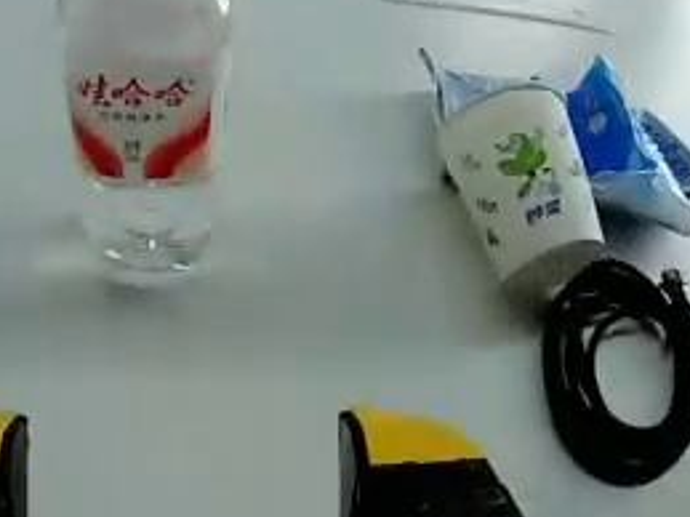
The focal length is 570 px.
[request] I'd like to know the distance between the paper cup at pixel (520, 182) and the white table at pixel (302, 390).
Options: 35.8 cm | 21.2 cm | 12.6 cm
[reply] 12.6 cm
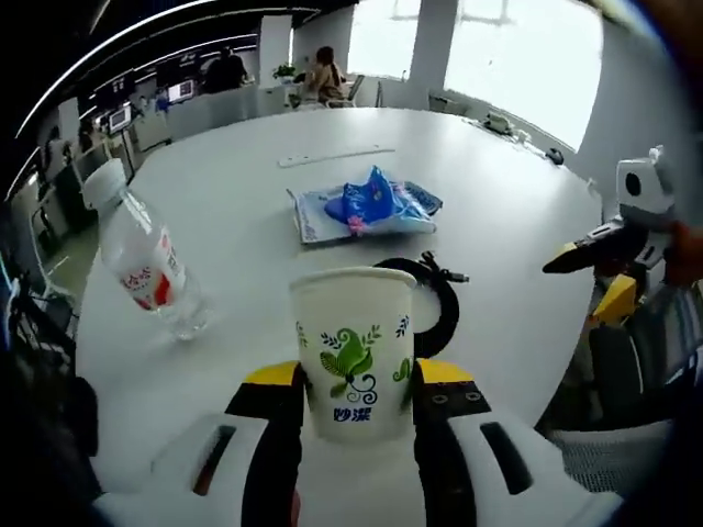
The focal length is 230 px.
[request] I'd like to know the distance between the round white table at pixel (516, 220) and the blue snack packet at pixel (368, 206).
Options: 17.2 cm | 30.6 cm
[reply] 30.6 cm
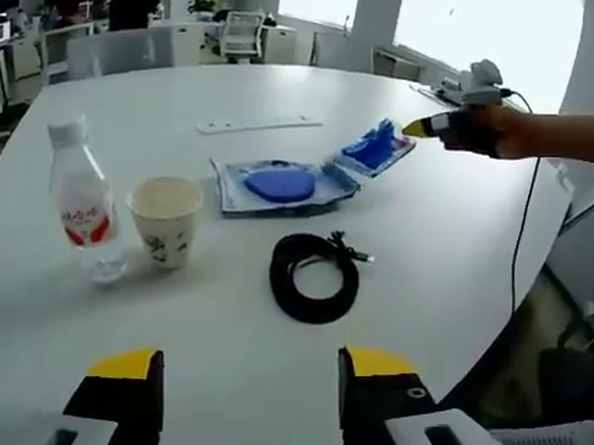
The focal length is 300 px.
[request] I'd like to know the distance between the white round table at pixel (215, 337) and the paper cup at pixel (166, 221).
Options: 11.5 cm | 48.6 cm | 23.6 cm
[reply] 11.5 cm
